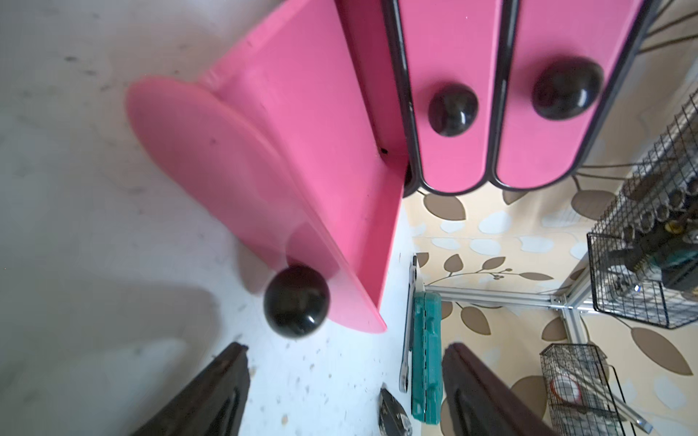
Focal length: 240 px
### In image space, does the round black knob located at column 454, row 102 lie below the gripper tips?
No

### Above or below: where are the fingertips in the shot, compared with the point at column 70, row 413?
Above

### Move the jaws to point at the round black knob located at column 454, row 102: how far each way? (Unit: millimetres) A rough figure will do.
65 right, 79 up

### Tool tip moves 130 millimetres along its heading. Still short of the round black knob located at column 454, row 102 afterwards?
No

